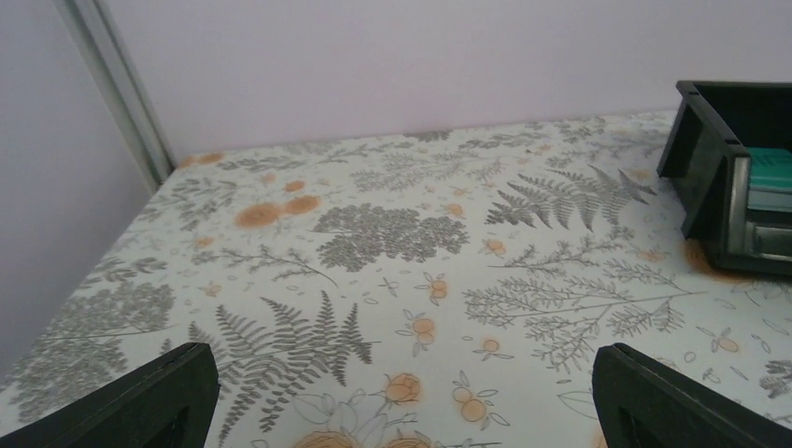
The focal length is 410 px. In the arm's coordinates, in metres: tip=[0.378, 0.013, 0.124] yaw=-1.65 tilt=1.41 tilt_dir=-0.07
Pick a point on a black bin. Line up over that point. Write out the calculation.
Black bin: at (735, 114)
Going straight down, the gripper lands: below the picture
Error right in the picture ≈ 0.279 m
Error up in the picture ≈ 0.277 m
Picture right, in the arm's axes = (cos(yaw), sin(yaw)) = (cos(-1.65), sin(-1.65)) = (-0.079, -0.997)
Picture up, in the arm's axes = (-sin(yaw), cos(yaw)) = (0.997, -0.079)
Move = error right · picture right + error up · picture up = 0.279 · (-0.079, -0.997) + 0.277 · (0.997, -0.079) = (0.254, -0.300) m
New position = tip + move = (0.378, 0.013) + (0.254, -0.300) = (0.632, -0.287) m
Length of the move = √(0.254² + (-0.300)²) = 0.393 m
Lined up already (within 0.02 m)? 0.393 ≥ 0.02, so no
